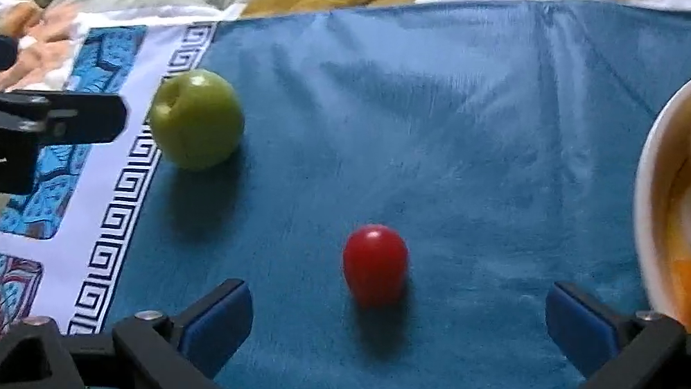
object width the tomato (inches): 1.1
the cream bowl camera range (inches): 7.9
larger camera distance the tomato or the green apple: green apple
